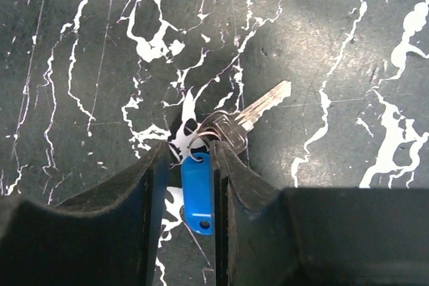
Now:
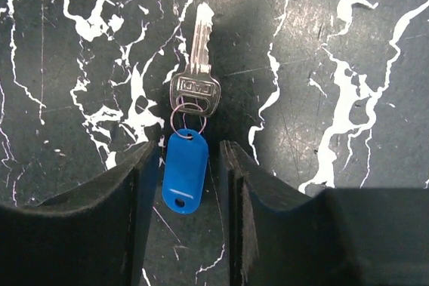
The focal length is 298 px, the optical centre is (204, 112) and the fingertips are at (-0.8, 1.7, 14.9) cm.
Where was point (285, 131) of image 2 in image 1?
[328, 166]
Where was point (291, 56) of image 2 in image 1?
[342, 95]
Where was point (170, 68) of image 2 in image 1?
[223, 95]
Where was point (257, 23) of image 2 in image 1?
[313, 61]
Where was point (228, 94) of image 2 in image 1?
[277, 125]
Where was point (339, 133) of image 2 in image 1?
[381, 173]
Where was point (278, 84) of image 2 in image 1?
[327, 120]
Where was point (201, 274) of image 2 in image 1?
out of view
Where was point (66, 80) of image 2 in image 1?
[119, 96]
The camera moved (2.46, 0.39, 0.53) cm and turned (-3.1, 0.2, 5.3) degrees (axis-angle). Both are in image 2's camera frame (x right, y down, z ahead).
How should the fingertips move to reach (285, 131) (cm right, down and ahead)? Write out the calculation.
Match in image 1: (328, 166)
Lens distortion: small
With the camera's turn undone = (328, 166) rotated by (3.1, -0.2, -5.3) degrees = (330, 138)
Parallax in x = 330 − 285 = 45 px
Pixels from centre = 330 − 204 = 126 px
Depth = (focal length × move right − pixels from centre × move ahead) / parallax = (298 × 2.46 − 126 × 0.53) / 45 = (733.08 − 66.78) / 45 = 666.3 / 45 = 14.8 cm
Right of the camera = (x − centre x) × depth / focal length = (285 − 204) × 14.8 / 298 = 4.0 cm
Down from the camera = (y − centre y) × depth / focal length = (131 − 112) × 14.8 / 298 = 0.9 cm
Offset = (right, down, depth) − fingertips = (4.0, 0.9, 14.8) − (-0.8, 1.7, 14.9) = (4.8, -0.8, -0.1) cm
Between the fingers? maybe
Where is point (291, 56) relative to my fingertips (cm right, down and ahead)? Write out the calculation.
Match in image 1: (342, 95)
Lens distortion: small
With the camera's turn undone = (342, 95) rotated by (3.1, -0.2, -5.3) degrees = (339, 66)
Parallax in x = 339 − 291 = 48 px
Pixels from centre = 339 − 204 = 135 px
Depth = (focal length × move right − pixels from centre × move ahead) / parallax = (298 × 2.46 − 135 × 0.53) / 48 = (733.08 − 71.55) / 48 = 661.53 / 48 = 13.8 cm
Right of the camera = (x − centre x) × depth / focal length = (291 − 204) × 13.8 / 298 = 4.0 cm
Down from the camera = (y − centre y) × depth / focal length = (56 − 112) × 13.8 / 298 = -2.6 cm
Offset = (right, down, depth) − fingertips = (4.0, -2.6, 13.8) − (-0.8, 1.7, 14.9) = (4.8, -4.3, -1.1) cm
Between the fingers? no
